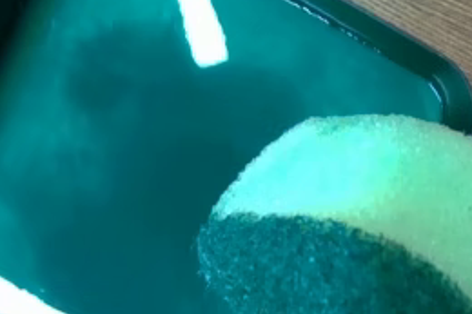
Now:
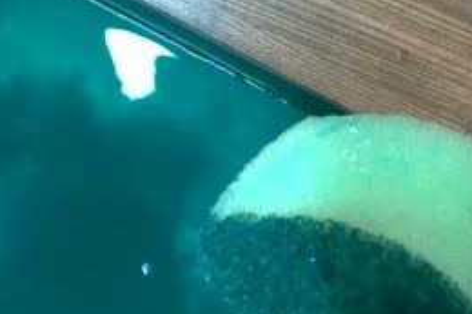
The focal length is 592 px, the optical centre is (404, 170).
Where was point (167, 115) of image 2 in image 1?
[262, 63]
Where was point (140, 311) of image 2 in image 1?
hidden
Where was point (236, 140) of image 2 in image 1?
[328, 90]
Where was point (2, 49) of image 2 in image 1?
out of view
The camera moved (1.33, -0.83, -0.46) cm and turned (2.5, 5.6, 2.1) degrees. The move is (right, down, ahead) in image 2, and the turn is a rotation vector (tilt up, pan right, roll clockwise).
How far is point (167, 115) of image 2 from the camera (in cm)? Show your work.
Match in image 1: (262, 63)
Lens distortion: small
With the camera's turn undone = (262, 63) rotated by (-2.5, -5.6, -2.1) degrees = (197, 93)
Shift in x = 197 − 167 = 30 px
Pixels from centre = 197 − 404 = -207 px
Depth = (focal length × move right − pixels from centre × move ahead) ÷ shift = (592 × 1.33 − (-207) × (-0.46)) ÷ 30 = (787.36 − 95.22) ÷ 30 = 692.14 ÷ 30 = 23.1 cm
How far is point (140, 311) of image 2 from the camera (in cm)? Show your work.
Match in image 1: hidden, so can't triangulate
Depth by eye ≈ 24.5 cm
